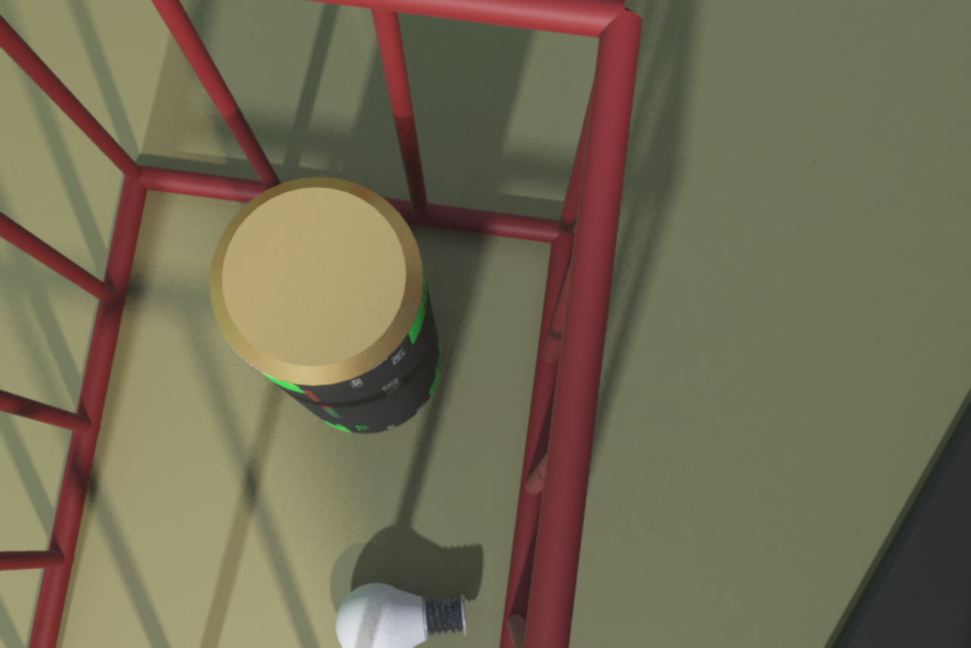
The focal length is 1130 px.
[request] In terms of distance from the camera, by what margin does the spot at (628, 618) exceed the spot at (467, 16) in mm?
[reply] Roughly 149 mm.
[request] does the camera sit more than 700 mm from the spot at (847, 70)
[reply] no
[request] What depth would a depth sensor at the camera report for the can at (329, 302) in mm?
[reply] About 276 mm from the camera.
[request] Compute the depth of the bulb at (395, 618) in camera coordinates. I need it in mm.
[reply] Approximately 369 mm.
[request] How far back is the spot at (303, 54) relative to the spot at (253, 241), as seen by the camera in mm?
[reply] The spot at (303, 54) is farther by 152 mm.
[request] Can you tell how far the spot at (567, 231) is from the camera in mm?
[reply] I'd say 400 mm.
